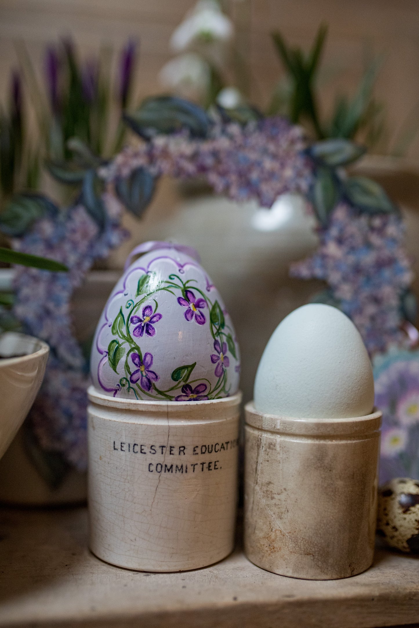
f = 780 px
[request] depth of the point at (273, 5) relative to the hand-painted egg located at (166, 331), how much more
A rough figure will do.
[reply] 18cm
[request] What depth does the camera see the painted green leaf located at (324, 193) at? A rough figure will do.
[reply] 36cm
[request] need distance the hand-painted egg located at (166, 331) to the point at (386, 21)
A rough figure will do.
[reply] 30cm
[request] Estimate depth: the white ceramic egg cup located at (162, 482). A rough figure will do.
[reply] 29cm
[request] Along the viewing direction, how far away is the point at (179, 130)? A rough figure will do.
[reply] 36cm
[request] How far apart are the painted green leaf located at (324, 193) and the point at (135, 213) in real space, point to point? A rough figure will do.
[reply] 9cm
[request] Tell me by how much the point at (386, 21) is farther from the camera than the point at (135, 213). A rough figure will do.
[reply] 12cm
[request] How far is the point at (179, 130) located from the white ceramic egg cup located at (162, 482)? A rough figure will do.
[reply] 16cm
